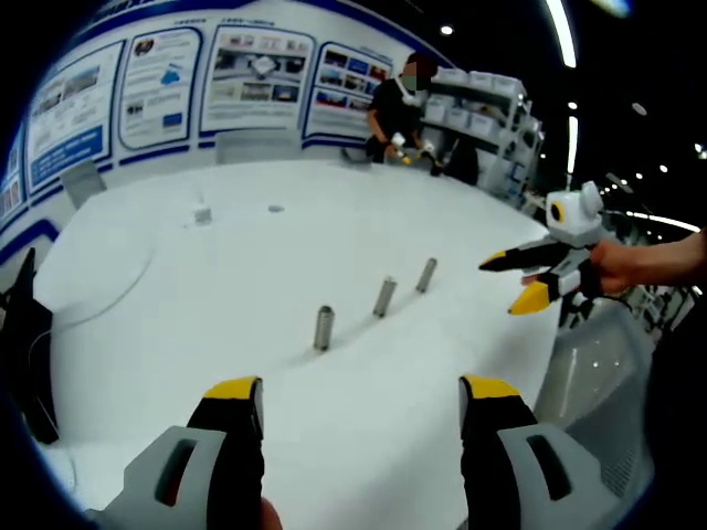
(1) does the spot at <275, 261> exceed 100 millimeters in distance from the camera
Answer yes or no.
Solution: yes
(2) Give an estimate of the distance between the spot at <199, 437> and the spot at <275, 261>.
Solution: 314 millimeters
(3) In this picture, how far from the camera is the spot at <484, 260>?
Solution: 504 millimeters
